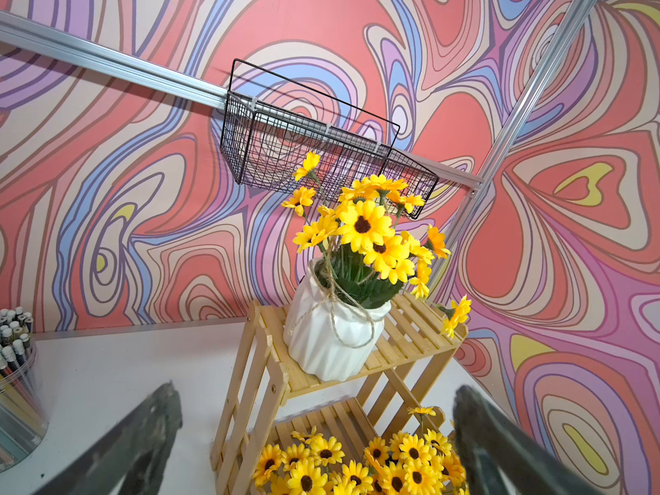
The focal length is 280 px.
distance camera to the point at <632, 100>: 0.643 meters
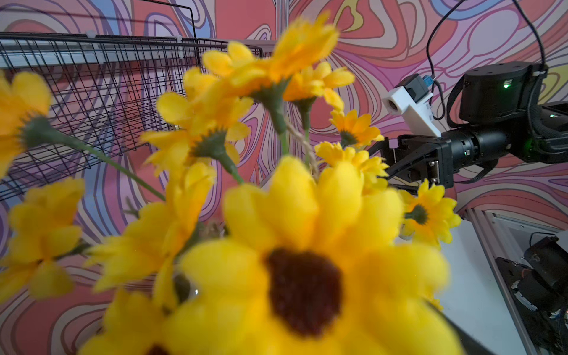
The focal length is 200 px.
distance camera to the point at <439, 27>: 0.534 meters
